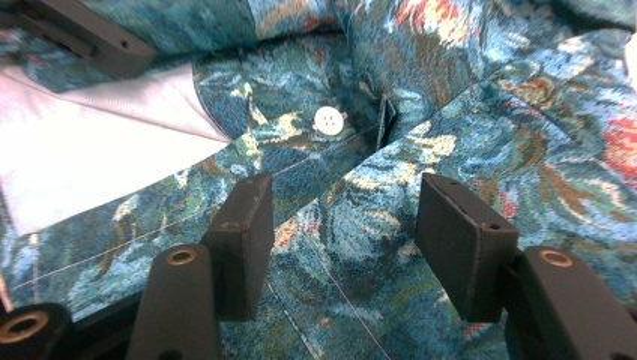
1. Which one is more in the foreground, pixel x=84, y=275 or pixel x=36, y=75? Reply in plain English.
Pixel x=84, y=275.
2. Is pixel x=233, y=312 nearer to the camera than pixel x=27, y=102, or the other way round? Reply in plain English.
Pixel x=233, y=312 is the nearer one.
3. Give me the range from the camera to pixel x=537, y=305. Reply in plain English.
5.7 centimeters from the camera.
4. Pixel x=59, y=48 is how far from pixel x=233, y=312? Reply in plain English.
roughly 14.8 centimeters
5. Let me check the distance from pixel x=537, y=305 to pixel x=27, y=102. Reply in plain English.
It comes to 19.1 centimeters.
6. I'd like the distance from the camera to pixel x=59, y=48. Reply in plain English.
About 14.3 centimeters from the camera.
